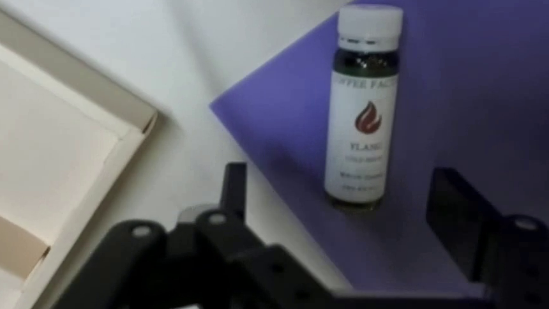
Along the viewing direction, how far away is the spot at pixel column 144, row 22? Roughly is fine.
177 mm.

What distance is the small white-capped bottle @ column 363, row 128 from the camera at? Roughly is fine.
182 mm.

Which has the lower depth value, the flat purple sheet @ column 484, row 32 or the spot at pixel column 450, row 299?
The spot at pixel column 450, row 299.

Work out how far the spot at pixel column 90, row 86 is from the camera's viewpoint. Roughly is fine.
172 mm.

